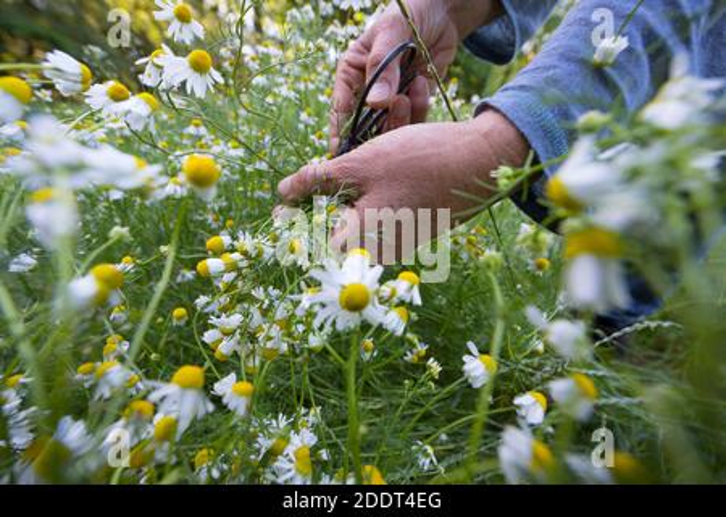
What is the true length of the chamomile flower at pixel [596, 270], not its size in pixels? Approximately 0.019 m
